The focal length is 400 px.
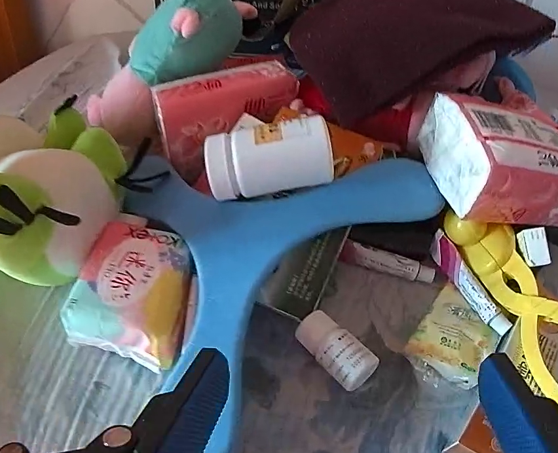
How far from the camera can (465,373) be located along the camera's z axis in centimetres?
21.8

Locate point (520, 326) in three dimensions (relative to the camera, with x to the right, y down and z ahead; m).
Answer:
(0.151, 0.063, 0.215)

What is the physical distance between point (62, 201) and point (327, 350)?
7.45 inches

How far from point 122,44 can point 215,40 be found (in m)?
0.36

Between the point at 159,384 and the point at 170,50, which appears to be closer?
the point at 159,384

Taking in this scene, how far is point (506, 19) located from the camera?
0.791ft

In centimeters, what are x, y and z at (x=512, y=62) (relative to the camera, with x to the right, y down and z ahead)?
(24.2, -18.3, 35.4)

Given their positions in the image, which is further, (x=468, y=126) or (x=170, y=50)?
(x=170, y=50)

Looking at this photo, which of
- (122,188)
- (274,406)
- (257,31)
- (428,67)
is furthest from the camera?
(257,31)

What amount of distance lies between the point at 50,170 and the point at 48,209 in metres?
0.03

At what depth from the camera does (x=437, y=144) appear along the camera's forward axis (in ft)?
0.82

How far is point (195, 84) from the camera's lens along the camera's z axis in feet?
0.99

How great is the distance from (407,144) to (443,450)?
234mm

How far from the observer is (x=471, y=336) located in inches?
9.19

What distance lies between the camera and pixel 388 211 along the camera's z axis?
247mm

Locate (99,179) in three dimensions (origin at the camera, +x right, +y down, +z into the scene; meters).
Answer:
(-0.125, -0.033, 0.257)

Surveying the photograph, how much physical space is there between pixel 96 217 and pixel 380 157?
20.2cm

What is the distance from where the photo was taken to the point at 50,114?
0.45m

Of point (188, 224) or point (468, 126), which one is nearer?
point (468, 126)

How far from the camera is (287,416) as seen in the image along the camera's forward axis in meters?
0.22

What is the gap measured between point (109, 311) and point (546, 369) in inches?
10.21

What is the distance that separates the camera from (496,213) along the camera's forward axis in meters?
0.23

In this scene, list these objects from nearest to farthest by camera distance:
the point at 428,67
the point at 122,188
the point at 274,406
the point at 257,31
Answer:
the point at 274,406 < the point at 428,67 < the point at 122,188 < the point at 257,31
